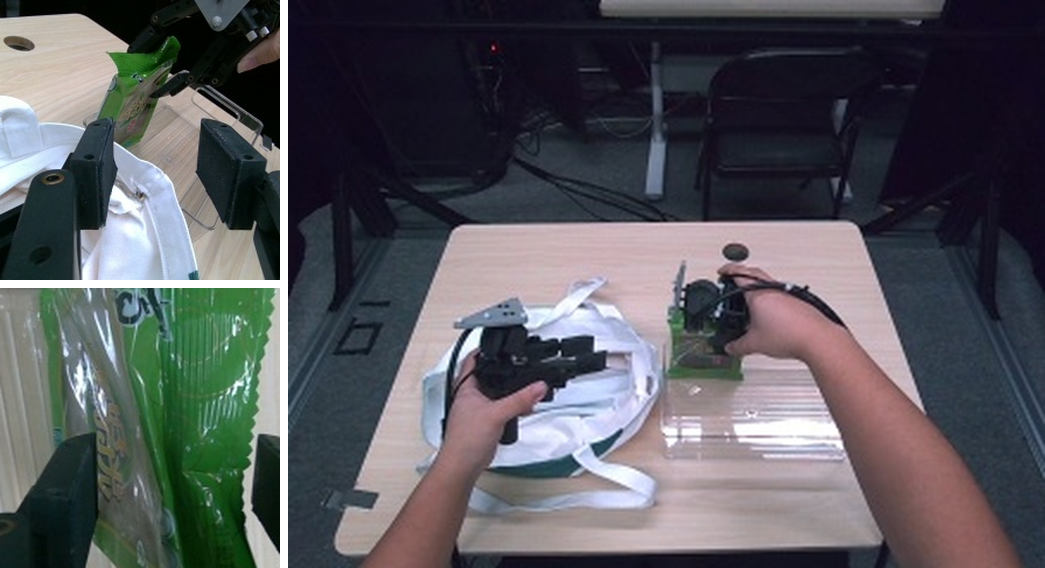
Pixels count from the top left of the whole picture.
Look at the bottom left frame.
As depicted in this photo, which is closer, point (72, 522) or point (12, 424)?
point (72, 522)

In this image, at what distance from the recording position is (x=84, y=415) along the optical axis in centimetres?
13.9

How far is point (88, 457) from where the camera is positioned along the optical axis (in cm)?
9.1

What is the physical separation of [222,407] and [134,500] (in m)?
0.032

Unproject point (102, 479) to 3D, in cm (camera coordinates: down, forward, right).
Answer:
(1.7, 12.3, -1.2)

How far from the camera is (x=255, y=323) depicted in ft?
0.203

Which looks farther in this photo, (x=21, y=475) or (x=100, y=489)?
(x=21, y=475)

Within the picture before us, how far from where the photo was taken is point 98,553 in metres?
0.231

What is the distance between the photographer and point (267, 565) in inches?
11.25

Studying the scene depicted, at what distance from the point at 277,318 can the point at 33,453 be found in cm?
18.3

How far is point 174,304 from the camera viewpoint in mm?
74

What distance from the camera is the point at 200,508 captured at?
0.079 meters

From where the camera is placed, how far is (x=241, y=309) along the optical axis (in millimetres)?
63

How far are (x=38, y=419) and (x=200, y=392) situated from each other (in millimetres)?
147

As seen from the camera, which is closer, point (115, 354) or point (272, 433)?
point (115, 354)

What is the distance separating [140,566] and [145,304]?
8.0 centimetres

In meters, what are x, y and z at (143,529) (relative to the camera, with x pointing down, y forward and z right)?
(0.024, 0.089, 0.001)
